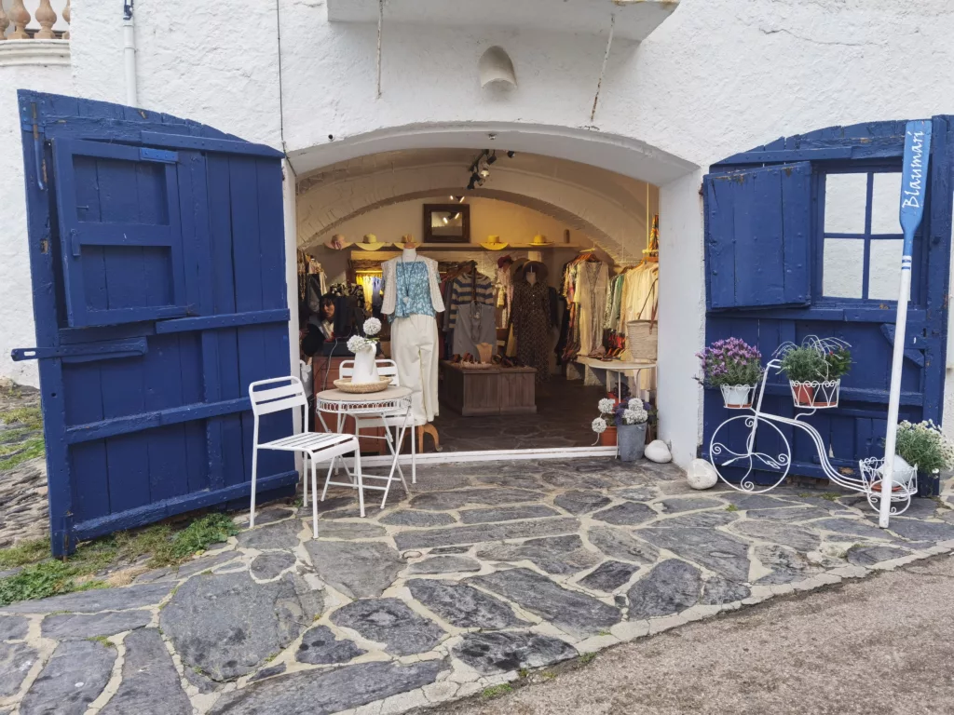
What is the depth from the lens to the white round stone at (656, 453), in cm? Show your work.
Edge pixels: (643, 454), (671, 454)
Physical span parallel to the image plane: about 24.5 cm
Span in pixels = 671 - 643 = 28 px
Focal length: about 720 px
Distance from the camera = focal length * physical span / span in pixels = 720 * 24.5 / 28 = 630.0 cm
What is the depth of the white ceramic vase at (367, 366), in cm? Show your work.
Edge pixels: (366, 344), (366, 384)
Physical span parallel to the image plane: about 30.3 cm
Span in pixels = 384 - 344 = 40 px
Distance from the camera = focal length * physical span / span in pixels = 720 * 30.3 / 40 = 545.4 cm
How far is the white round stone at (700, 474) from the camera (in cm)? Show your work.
Edge pixels: (686, 475), (717, 475)
Physical span parallel to the image plane: about 24.8 cm
Span in pixels = 717 - 686 = 31 px
Distance from the camera = focal length * physical span / span in pixels = 720 * 24.8 / 31 = 576.0 cm
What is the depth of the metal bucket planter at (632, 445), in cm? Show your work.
Edge pixels: (632, 424), (632, 462)
Physical span parallel to the image plane: about 34.1 cm
Span in pixels = 462 - 424 = 38 px
Distance from the camera = focal length * physical span / span in pixels = 720 * 34.1 / 38 = 646.1 cm
